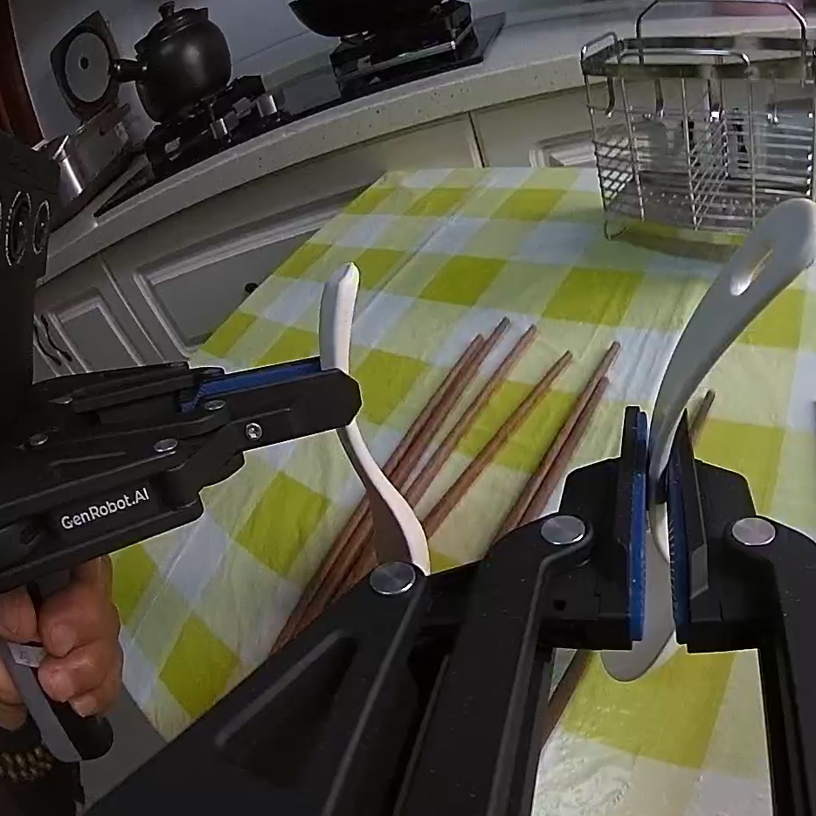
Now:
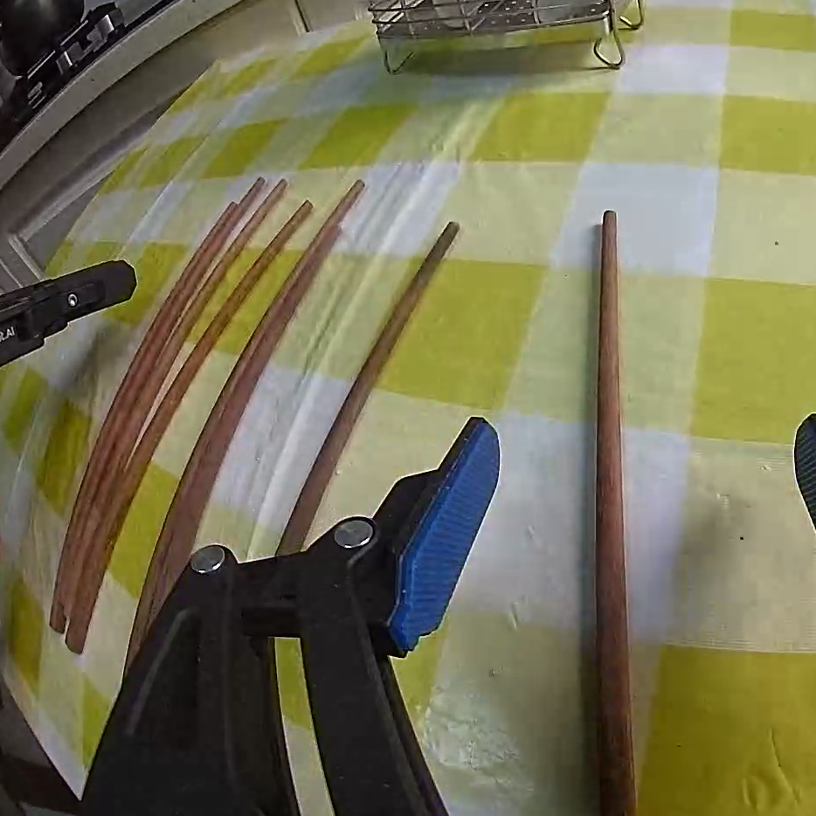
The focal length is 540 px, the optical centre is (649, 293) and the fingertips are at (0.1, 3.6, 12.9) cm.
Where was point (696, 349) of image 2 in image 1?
out of view
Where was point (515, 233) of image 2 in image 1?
[758, 402]
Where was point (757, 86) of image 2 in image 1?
out of view
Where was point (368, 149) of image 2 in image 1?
[610, 310]
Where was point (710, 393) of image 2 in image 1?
out of view
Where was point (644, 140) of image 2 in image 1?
out of view
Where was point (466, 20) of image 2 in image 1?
[693, 217]
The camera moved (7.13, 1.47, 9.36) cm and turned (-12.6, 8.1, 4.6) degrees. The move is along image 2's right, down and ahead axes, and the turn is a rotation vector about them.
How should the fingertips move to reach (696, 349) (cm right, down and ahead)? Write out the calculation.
Match in image 1: out of view, so can't triangulate
Depth: about 16.5 cm
Right of the camera = (x - centre x) * depth / focal length = (696 - 649) * 16.5 / 540 = 1.4 cm
Down from the camera = (y - centre y) * depth / focal length = (349 - 293) * 16.5 / 540 = 1.7 cm
From the fingertips = (right, down, depth) - fingertips = (1.4, 1.7, 16.5) - (0.1, 3.6, 12.9) = (1.3, -1.9, 3.6) cm
Is that point where the fingertips would close? no
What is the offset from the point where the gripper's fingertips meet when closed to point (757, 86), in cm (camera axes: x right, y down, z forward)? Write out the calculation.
Match in image 1: out of view, so can't triangulate
Depth: about 25.6 cm
Right of the camera: about 5.5 cm
Down from the camera: about -10.5 cm
From the fingertips = (right, down, depth) - fingertips = (5.5, -10.5, 25.6) - (0.1, 3.6, 12.9) = (5.4, -14.1, 12.7) cm
Is that point where the fingertips would close? no
